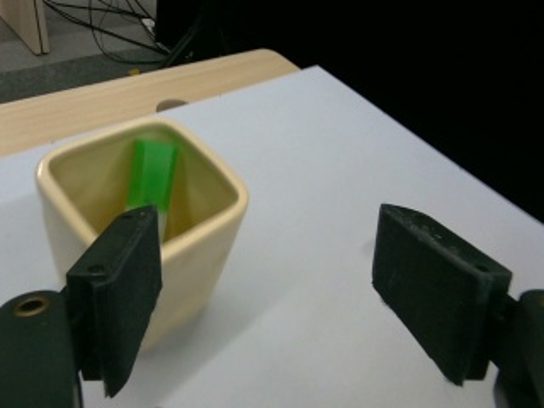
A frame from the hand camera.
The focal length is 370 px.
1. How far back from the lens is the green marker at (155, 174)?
197 mm
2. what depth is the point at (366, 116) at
504 mm
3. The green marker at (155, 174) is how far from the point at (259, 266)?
134 mm
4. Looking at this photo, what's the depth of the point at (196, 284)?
201 mm
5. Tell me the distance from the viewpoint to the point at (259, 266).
301 mm
